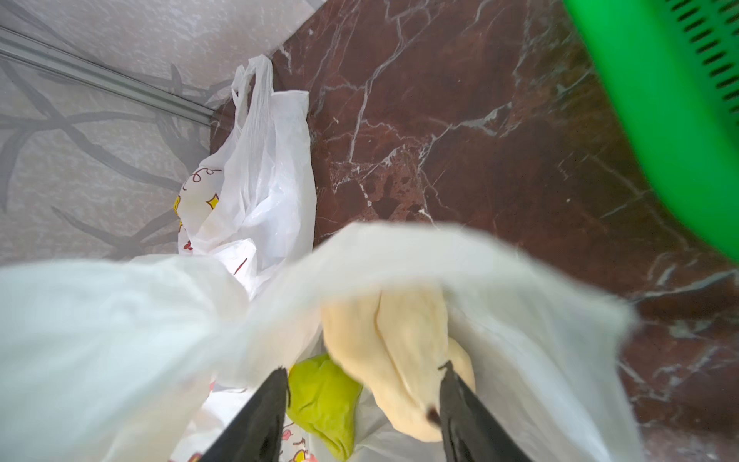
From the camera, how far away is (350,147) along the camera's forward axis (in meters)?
0.293

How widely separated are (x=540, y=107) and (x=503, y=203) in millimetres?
64

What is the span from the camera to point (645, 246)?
0.470 feet

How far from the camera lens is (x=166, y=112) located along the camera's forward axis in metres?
0.568

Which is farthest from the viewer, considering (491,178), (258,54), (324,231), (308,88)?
(258,54)

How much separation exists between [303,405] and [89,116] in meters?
0.620

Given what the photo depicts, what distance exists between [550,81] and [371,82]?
0.545ft

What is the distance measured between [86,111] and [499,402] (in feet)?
2.425

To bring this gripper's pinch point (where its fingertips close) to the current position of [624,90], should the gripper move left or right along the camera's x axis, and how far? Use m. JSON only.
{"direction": "right", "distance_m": 0.084}

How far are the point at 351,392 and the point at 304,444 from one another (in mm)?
66

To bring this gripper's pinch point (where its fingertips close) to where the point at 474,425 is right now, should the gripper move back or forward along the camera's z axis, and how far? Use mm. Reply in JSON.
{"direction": "back", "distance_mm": 28}

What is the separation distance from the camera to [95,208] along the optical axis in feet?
1.569

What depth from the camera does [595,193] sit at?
6.22 inches

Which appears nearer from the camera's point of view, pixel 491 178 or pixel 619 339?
pixel 619 339

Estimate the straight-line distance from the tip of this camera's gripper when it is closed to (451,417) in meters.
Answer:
0.031

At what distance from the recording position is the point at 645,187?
0.145m

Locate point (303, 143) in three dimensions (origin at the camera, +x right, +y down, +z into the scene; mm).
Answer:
(-67, -98, 305)

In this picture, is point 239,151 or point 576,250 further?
point 239,151

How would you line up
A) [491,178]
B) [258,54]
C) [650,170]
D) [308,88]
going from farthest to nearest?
[258,54], [308,88], [491,178], [650,170]

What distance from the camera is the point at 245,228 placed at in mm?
354

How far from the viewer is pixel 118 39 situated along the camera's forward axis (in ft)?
1.385

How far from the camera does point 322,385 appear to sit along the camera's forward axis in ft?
0.731

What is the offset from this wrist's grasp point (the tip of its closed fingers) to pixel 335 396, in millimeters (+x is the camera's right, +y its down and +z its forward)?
(-22, 81, 128)

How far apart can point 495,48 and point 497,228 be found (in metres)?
0.130

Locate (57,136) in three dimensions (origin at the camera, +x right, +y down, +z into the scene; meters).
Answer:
(-0.525, -0.155, 0.448)

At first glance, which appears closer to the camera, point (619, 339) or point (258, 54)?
point (619, 339)

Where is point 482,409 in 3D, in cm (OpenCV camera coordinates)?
(3.4, 4.6, 7.2)
